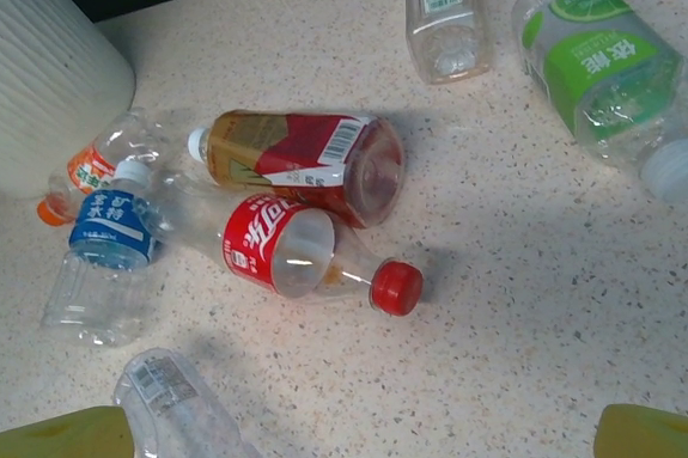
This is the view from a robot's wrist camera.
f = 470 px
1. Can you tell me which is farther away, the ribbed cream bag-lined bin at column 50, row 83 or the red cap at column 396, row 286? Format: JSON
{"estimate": "ribbed cream bag-lined bin"}
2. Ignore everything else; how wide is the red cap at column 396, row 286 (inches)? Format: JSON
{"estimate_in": 1.1}
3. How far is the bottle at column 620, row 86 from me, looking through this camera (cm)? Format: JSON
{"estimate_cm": 24.4}
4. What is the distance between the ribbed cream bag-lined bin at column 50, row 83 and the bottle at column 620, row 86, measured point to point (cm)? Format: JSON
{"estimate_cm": 49.5}
